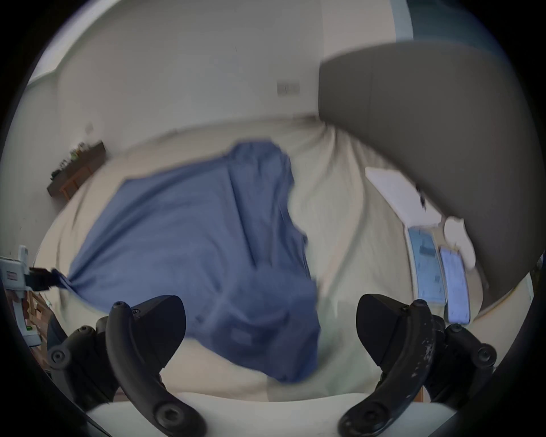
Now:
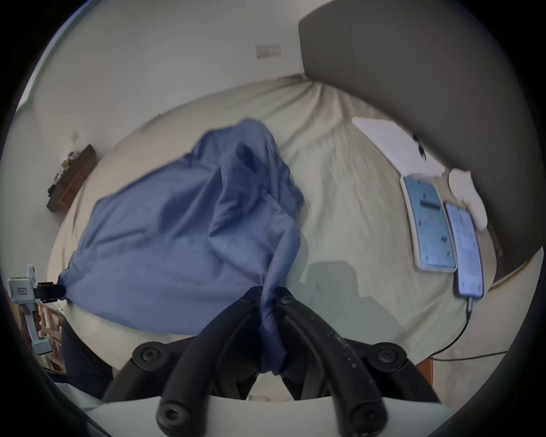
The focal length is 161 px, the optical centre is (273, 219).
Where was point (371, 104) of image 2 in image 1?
[380, 154]
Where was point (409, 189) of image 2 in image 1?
[411, 238]
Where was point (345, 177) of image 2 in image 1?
[360, 226]
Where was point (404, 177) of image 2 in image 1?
[408, 229]
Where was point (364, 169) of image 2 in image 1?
[376, 219]
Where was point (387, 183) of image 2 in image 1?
[393, 232]
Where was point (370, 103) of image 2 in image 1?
[379, 152]
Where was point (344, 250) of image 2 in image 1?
[361, 287]
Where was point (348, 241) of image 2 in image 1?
[364, 280]
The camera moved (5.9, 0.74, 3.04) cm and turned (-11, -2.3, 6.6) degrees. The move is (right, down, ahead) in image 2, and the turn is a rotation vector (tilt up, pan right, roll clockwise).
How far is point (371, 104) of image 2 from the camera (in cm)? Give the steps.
Match in image 1: (380, 154)
Lens distortion: too large to triangulate
Depth by eye ≈ 40.8 cm
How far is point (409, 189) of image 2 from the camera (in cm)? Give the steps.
Match in image 1: (411, 238)
Lens distortion: too large to triangulate
Depth by eye ≈ 19.5 cm
